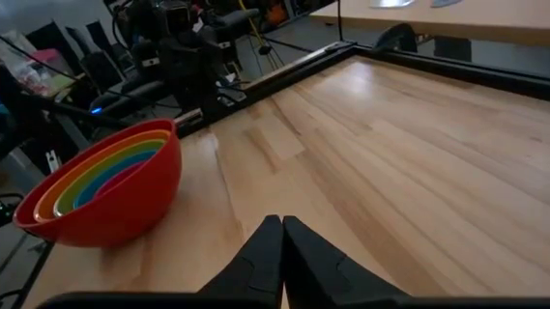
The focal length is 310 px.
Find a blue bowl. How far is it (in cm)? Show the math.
Pixel: (103, 175)
Edges: (73, 202), (145, 151)
Apparent span = √((145 − 73)² + (202 − 151)²) = 88 px
Actual span ≈ 14.4 cm
Distance = focal length × actual span / apparent span = 310 × 14.4 / 88 = 50.7 cm
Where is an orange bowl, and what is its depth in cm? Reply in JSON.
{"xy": [43, 210], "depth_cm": 46.2}
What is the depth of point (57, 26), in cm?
352.2
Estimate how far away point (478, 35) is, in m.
0.510
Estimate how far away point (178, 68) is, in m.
0.537
